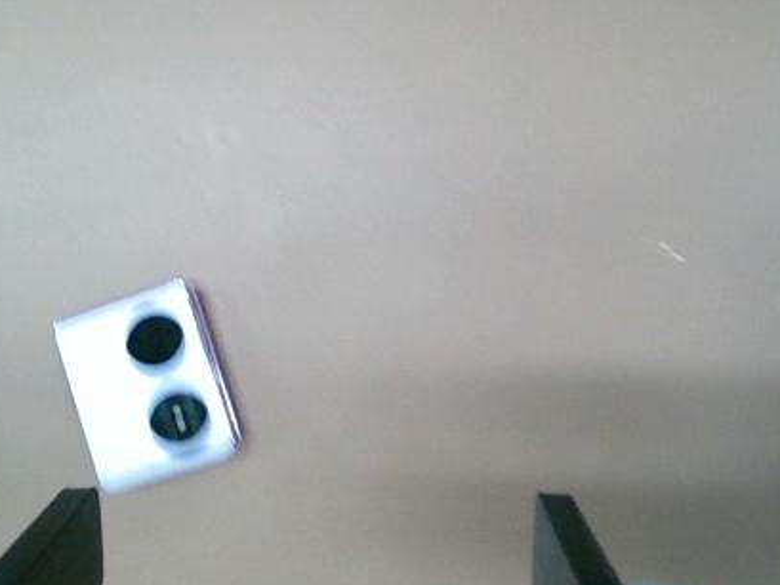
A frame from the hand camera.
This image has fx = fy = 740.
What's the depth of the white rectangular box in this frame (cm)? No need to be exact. 37 cm
